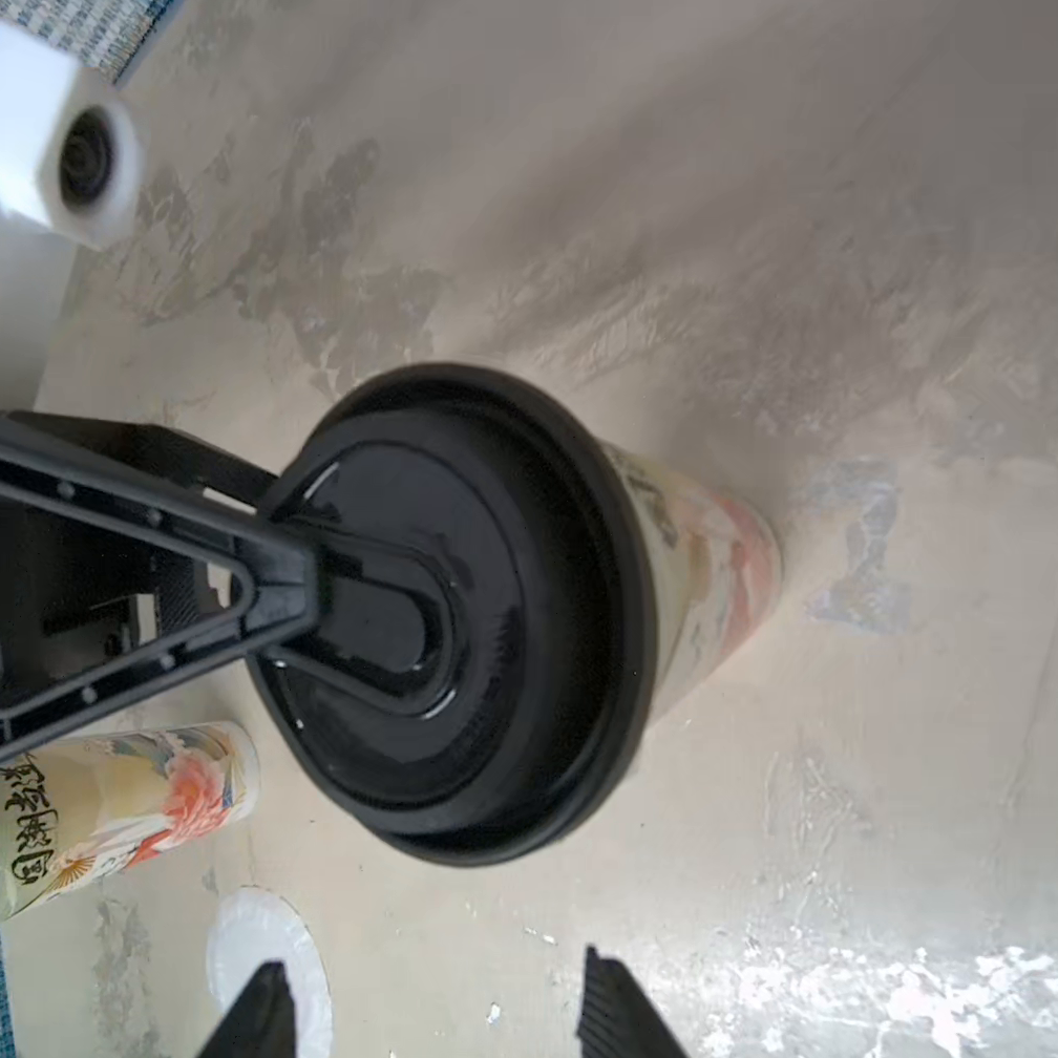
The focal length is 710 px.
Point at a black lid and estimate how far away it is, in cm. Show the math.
Position in the image: (426, 715)
Opposite edges: (324, 607), (653, 625)
Size in pixels = √((653 − 324)² + (625 − 607)²) = 329 px
True size ≈ 6.0 cm
Depth = focal length × true size ÷ size in pixels = 710 × 6.0 ÷ 329 = 12.9 cm
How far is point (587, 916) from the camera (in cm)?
30.9
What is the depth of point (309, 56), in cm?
39.6
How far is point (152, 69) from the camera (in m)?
0.49
